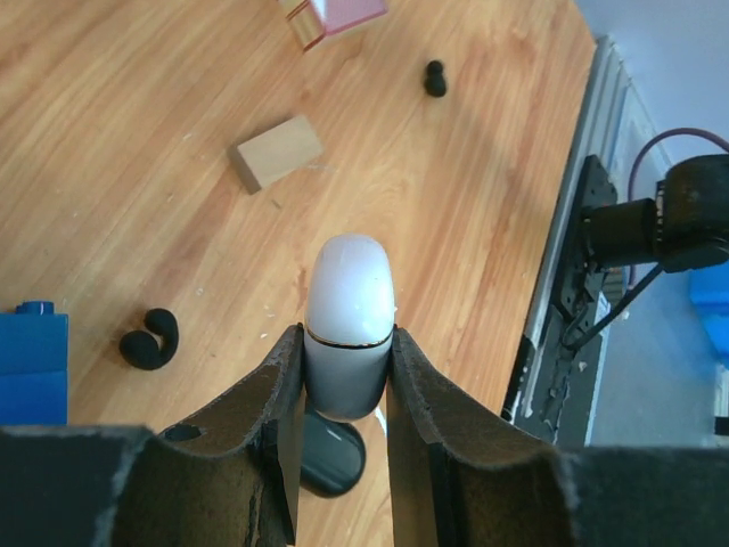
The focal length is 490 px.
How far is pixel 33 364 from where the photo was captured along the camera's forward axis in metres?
0.155

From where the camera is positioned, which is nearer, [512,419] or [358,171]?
[358,171]

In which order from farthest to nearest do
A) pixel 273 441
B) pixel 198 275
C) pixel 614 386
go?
pixel 614 386
pixel 198 275
pixel 273 441

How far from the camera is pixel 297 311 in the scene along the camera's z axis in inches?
10.48

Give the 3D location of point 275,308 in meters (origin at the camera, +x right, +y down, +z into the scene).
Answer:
(-0.047, 0.018, 0.257)

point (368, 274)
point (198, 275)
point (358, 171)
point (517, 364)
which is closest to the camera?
point (368, 274)

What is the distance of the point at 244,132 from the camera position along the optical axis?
256 mm

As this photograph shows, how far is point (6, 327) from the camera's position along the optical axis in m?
0.152

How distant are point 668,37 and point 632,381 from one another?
43.0 centimetres

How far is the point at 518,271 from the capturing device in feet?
1.391

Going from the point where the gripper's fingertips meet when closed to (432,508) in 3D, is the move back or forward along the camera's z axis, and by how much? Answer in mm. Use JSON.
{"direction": "back", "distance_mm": 83}

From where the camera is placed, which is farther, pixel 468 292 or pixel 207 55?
pixel 468 292

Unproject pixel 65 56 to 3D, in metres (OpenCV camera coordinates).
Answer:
(-0.125, -0.091, 0.202)

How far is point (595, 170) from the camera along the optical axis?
1.769 feet

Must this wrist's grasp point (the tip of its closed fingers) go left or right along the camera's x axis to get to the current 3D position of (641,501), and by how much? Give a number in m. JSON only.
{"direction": "right", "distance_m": 0.023}

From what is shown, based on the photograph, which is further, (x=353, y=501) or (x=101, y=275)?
(x=353, y=501)

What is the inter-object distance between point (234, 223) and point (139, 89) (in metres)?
0.074

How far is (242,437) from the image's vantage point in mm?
73

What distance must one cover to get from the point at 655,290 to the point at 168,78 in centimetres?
64.0

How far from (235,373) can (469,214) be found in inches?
8.92

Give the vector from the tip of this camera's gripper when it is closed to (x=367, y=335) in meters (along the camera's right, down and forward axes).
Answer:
(0.006, -0.004, -0.033)

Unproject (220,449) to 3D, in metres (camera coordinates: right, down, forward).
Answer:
(-0.019, 0.024, 0.065)

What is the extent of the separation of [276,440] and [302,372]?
50mm

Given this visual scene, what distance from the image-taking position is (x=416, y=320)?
32.9 cm

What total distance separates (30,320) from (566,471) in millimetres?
173

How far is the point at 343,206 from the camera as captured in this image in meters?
0.297

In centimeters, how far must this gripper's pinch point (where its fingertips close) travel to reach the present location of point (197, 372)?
10.7
